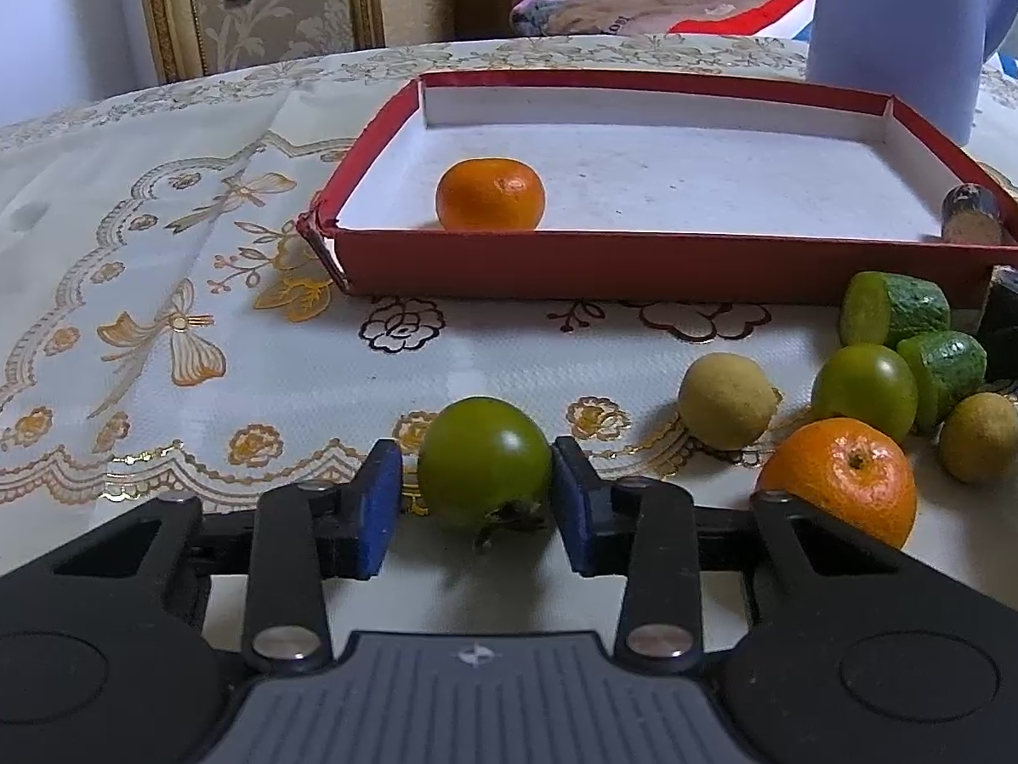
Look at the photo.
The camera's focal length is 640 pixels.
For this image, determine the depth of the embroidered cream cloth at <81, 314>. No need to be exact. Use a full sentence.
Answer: From where the picture was taken, the embroidered cream cloth at <81, 314> is about 10 in away.
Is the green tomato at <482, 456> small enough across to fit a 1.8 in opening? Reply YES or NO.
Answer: YES.
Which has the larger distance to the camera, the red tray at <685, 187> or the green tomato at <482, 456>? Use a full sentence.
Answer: Between the red tray at <685, 187> and the green tomato at <482, 456>, the object deeper in the scene is the red tray.
